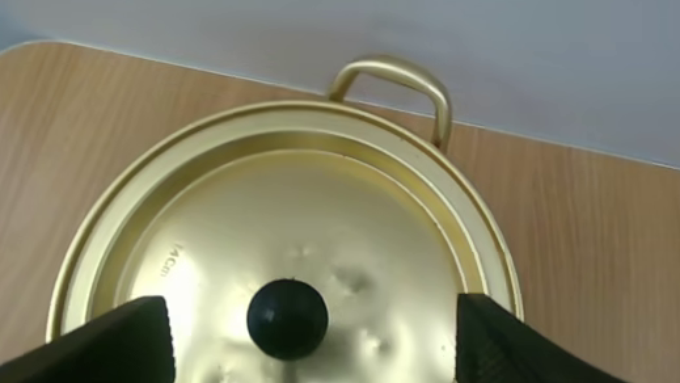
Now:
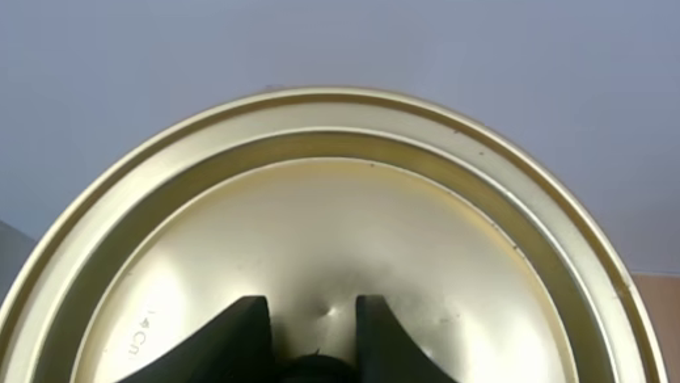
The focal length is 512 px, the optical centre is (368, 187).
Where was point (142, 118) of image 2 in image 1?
out of view
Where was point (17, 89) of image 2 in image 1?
out of view
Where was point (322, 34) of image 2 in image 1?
out of view
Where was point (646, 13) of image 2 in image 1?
out of view
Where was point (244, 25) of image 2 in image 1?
out of view
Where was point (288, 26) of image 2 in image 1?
out of view
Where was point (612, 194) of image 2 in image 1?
out of view
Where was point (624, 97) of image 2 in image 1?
out of view
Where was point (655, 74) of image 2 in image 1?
out of view
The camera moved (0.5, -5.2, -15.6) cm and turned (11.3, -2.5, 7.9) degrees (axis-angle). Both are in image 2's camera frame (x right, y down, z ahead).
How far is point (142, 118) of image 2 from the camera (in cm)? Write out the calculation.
Match in image 1: out of view, so can't triangulate
Depth by eye ≈ 29.3 cm
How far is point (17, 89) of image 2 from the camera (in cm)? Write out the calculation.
Match in image 1: out of view, so can't triangulate
Depth by eye ≈ 27.5 cm
